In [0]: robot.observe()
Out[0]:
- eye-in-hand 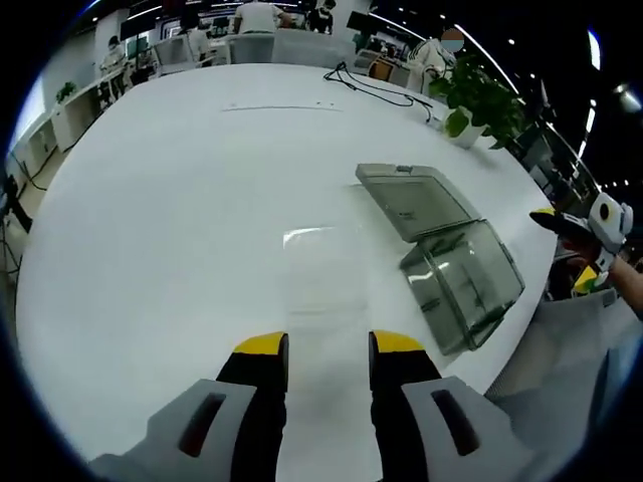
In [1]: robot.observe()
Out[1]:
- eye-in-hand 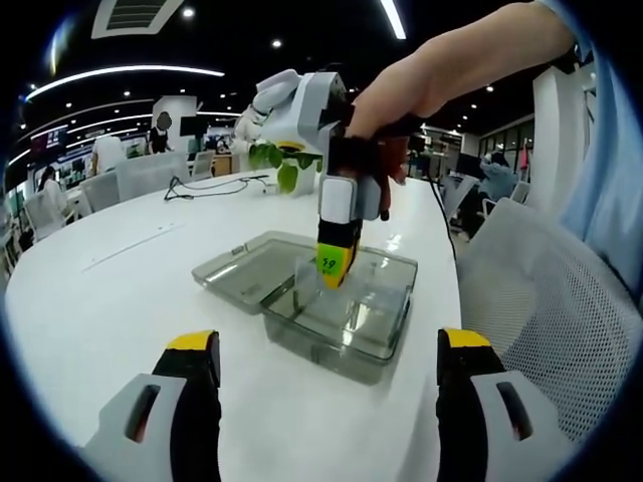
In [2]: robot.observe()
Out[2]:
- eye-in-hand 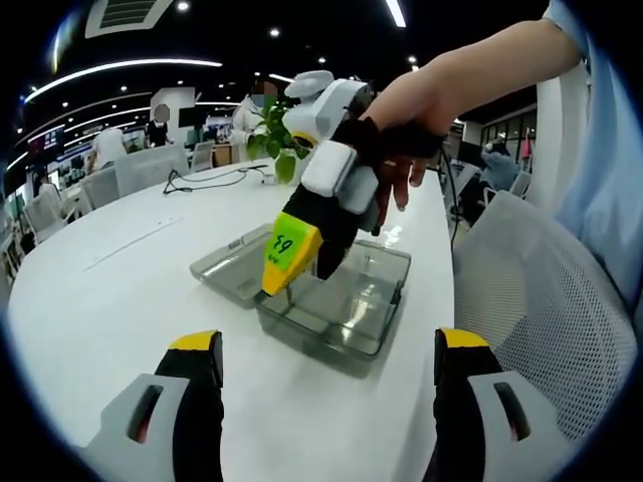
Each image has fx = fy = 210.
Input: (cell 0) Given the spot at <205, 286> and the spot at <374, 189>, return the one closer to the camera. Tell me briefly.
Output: The spot at <205, 286> is in front.
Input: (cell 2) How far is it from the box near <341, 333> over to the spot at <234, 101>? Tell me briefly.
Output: About 228.8 inches.
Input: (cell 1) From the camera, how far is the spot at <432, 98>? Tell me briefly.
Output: 4.8 inches.
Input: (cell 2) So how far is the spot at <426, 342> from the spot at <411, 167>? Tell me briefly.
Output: Roughly 7.1 inches.
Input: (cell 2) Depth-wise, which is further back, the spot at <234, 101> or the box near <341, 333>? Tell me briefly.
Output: I'd go with the spot at <234, 101>.
